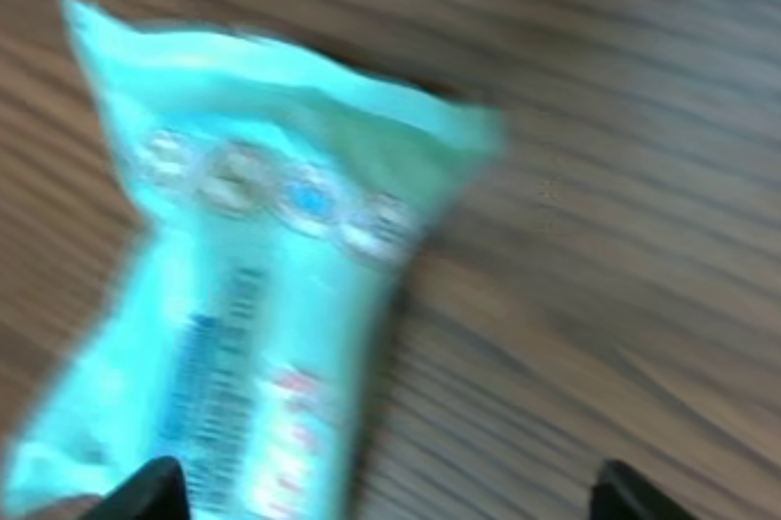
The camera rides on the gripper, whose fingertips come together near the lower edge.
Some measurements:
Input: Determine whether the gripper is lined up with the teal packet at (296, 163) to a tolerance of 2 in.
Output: yes
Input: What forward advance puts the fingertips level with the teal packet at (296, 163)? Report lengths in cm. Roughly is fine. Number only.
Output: 6
